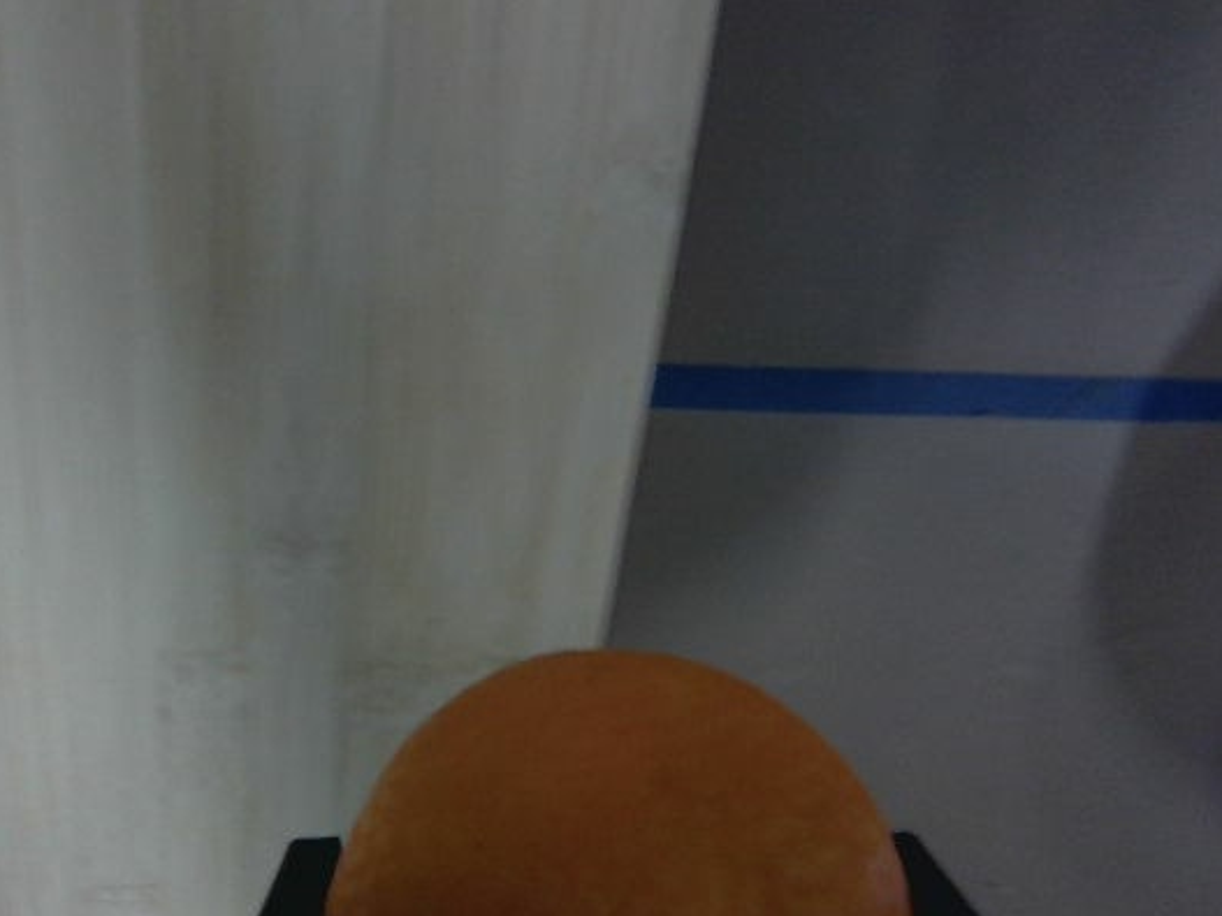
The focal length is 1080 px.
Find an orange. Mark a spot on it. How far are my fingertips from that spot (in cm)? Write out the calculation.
Where the fingertips would meet: at (595, 883), depth ≈ 16.0 cm
Orange: at (611, 852), depth ≈ 12.1 cm
Forward = object depth - fingertip depth = 12.1 - 16.0 = -3.9 cm
Right of the fingertips ≈ -0.1 cm
Down from the fingertips ≈ -1.8 cm
Straight-line distance = √(forward² + right² + down²) = √((-3.9)² + (-0.1)² + (-1.8)²) = 4.3 cm
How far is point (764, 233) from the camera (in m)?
0.203
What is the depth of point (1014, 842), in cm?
28.8
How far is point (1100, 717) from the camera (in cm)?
27.0
